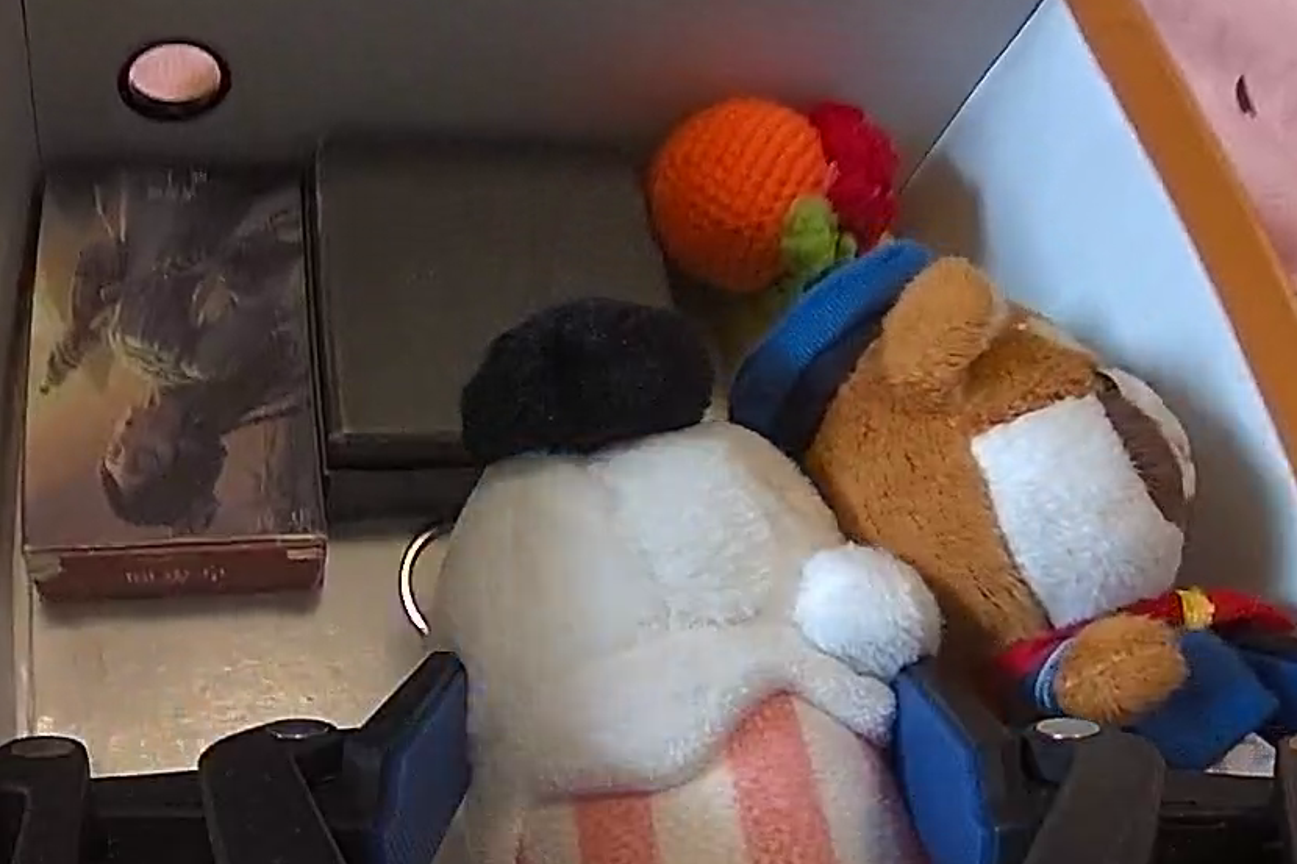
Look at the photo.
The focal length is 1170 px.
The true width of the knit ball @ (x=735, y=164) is 3.0 centimeters.
